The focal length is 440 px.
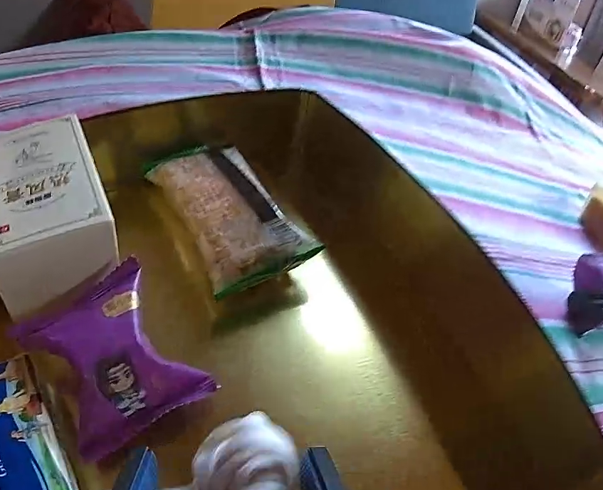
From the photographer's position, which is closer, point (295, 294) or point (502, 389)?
point (502, 389)

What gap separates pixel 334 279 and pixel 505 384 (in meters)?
0.104

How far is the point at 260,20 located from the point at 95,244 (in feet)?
1.499

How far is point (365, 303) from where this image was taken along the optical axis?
0.227 m

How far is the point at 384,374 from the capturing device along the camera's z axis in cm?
19.8

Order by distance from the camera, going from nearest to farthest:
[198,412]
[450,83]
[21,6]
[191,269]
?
[198,412], [191,269], [450,83], [21,6]

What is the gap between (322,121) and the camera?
0.884 feet

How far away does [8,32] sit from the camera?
0.714 metres

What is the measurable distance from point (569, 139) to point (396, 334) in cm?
53.0

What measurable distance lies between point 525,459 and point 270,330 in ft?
0.468

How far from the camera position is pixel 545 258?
314mm

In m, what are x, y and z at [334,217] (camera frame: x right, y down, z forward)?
(0.021, -0.017, 0.269)

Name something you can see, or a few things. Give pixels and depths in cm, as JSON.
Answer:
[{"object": "gold-lined box", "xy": [487, 300], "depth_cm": 19.1}, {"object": "long snack bar", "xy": [227, 228], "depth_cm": 20.0}, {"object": "purple snack packet", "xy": [124, 372], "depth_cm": 13.2}, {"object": "white carton", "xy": [49, 222], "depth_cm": 14.5}]

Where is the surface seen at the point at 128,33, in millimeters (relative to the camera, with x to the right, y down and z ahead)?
(-172, -240, 412)

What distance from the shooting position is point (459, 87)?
1.573ft

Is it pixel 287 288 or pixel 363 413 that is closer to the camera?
pixel 363 413

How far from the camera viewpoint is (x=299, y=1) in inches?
33.78

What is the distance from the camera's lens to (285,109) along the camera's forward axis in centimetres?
27.1
